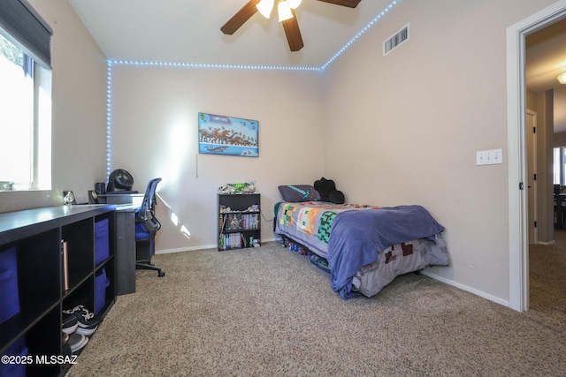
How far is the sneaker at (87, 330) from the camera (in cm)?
132.9
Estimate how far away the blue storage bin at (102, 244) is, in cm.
164.9
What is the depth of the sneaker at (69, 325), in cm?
123.6
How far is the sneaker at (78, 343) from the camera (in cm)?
123.8
